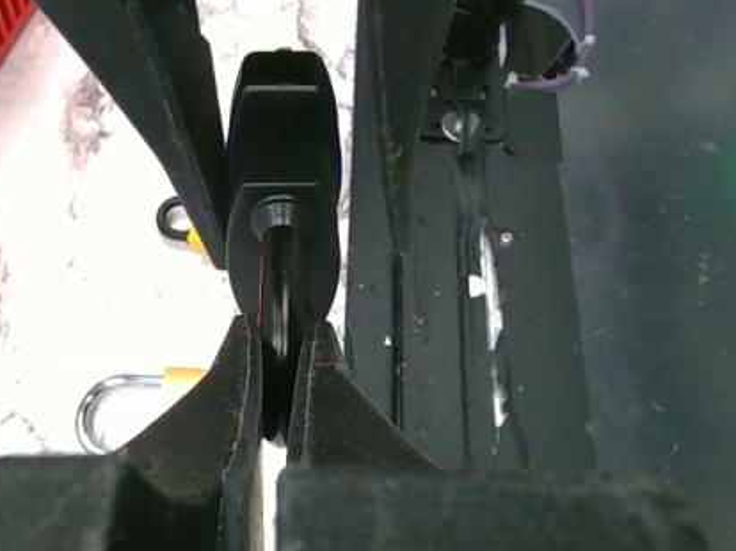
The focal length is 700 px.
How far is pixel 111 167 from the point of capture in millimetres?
497

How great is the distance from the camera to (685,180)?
1.790ft

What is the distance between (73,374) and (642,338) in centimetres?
38.0

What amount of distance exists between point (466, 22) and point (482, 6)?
0.132 feet

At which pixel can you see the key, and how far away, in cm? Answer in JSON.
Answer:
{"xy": [278, 269], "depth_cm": 13.7}

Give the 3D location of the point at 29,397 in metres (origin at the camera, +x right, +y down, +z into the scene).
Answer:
(-0.214, 0.077, 0.426)

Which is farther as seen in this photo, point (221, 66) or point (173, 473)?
point (221, 66)

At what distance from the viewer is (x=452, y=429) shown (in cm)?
45.1

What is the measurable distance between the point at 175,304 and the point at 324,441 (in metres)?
0.40

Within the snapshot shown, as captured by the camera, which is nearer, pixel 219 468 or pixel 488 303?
pixel 219 468

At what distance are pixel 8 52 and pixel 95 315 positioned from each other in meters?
0.24

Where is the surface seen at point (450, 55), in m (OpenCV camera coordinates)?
(0.064, -0.173, 0.549)

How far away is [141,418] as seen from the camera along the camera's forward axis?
1.410 ft

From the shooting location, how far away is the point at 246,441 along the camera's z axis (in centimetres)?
8.5

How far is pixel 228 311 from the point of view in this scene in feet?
1.52

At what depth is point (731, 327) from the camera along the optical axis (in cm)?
50.0

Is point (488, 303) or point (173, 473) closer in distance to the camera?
point (173, 473)

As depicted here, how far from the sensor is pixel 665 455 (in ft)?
1.50
